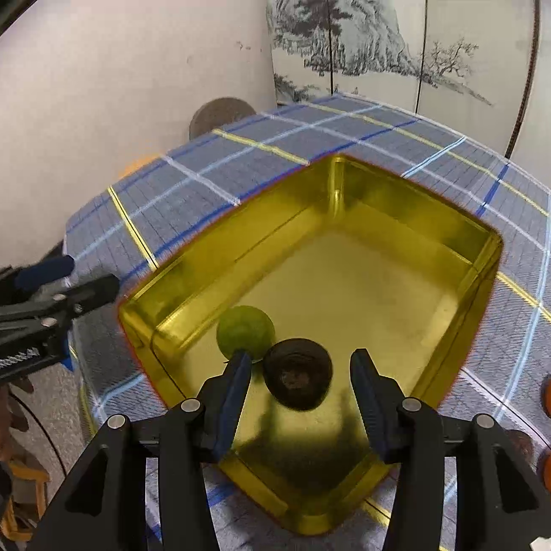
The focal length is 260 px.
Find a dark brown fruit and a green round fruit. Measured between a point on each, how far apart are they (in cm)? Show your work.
Dark brown fruit: at (297, 373), depth: about 13.7 cm
Green round fruit: at (245, 329), depth: about 14.6 cm
Offset across the image: about 3.8 cm
Depth offset = 14.6 - 13.7 = 0.9 cm
Straight-line distance = sqrt(offset across the image^2 + depth offset^2) = sqrt(3.8^2 + 0.9^2) = 3.9 cm
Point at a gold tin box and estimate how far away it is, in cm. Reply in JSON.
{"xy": [386, 191], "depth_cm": 21.9}
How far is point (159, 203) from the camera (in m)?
0.286
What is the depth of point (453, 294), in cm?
18.7
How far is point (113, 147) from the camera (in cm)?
102.6
